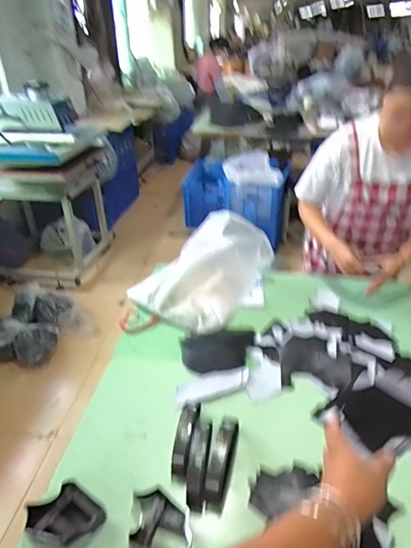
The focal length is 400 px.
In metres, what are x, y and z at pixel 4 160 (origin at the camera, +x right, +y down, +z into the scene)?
(-1.028, -0.579, 2.034)

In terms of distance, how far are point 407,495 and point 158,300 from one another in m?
0.83

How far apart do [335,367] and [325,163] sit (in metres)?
0.67

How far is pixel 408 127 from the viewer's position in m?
1.06

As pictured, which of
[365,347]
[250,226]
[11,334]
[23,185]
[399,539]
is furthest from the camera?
[23,185]

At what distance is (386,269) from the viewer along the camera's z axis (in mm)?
1285

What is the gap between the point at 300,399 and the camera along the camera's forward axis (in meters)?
0.98

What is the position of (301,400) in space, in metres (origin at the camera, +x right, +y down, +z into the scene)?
(0.237, 0.313, 0.980)

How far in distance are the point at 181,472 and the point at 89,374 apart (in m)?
1.44

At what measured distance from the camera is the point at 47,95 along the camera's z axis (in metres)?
2.25

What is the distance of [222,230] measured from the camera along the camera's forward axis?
1345 millimetres

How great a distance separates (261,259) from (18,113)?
1.66m

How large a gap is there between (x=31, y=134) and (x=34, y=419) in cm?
154.0

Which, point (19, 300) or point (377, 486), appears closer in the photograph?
point (377, 486)

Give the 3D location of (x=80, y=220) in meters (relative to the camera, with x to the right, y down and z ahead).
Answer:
(-0.878, -0.373, 2.783)

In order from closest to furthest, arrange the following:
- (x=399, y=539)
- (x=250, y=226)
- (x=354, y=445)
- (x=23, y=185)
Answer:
(x=354, y=445), (x=399, y=539), (x=250, y=226), (x=23, y=185)

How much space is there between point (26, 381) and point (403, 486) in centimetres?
172.1

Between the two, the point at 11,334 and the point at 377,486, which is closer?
the point at 377,486

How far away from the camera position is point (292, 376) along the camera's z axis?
3.445 feet

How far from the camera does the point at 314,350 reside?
1.10 meters

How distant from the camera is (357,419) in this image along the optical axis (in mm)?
628

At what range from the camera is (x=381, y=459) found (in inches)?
18.36

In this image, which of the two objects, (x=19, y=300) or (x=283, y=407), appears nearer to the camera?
(x=283, y=407)
